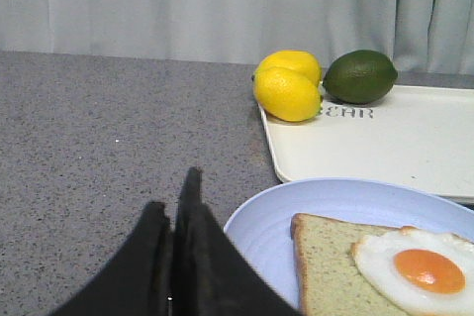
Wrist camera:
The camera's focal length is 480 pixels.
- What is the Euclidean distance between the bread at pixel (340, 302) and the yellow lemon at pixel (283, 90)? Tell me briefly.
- Looks like 11.3 in.
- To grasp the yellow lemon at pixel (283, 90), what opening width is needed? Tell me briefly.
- 2.1 in, roughly.
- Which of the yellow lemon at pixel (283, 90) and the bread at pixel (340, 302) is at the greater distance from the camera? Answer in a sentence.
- My answer is the yellow lemon.
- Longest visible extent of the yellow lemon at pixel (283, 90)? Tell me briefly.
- About 3.1 in, I think.
